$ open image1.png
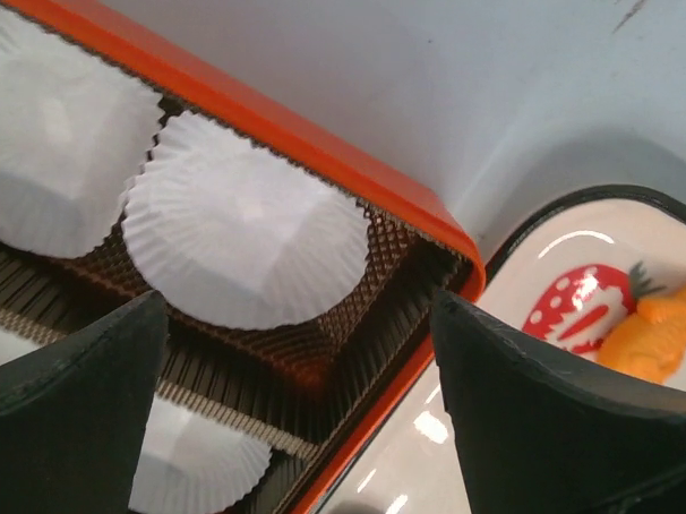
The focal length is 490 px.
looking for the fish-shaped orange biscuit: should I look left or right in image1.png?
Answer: Right.
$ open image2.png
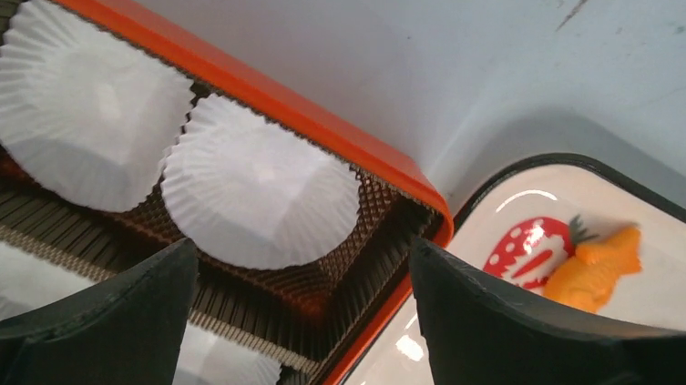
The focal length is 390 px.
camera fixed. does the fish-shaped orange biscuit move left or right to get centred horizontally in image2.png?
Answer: Left.
